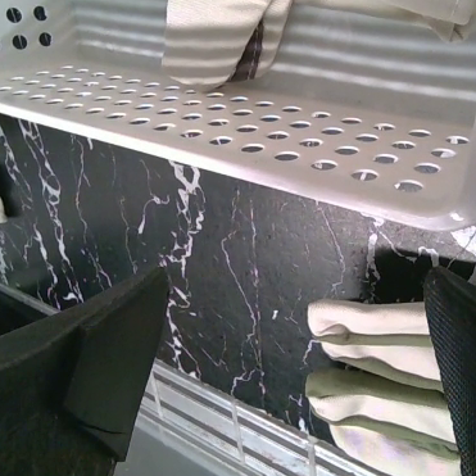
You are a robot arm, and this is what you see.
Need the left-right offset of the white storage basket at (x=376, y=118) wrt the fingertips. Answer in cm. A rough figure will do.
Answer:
right: 3
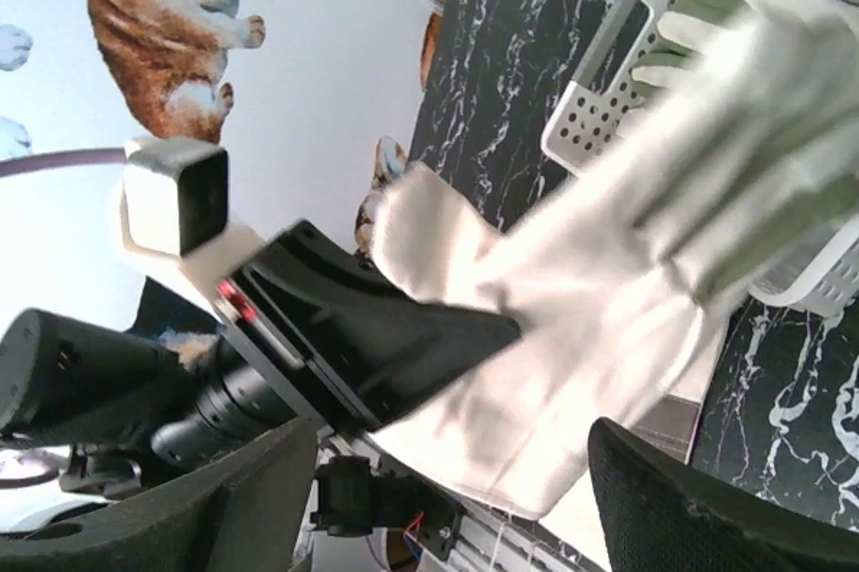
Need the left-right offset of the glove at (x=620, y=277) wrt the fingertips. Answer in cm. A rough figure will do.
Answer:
right: 7
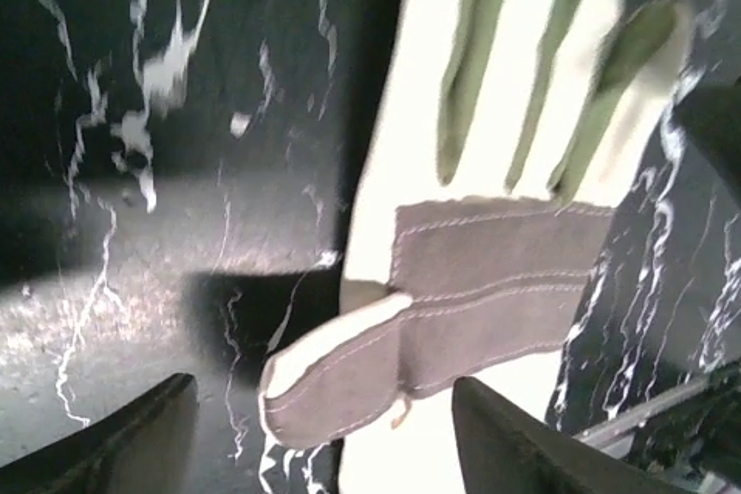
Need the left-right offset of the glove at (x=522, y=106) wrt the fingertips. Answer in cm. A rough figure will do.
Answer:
right: 7
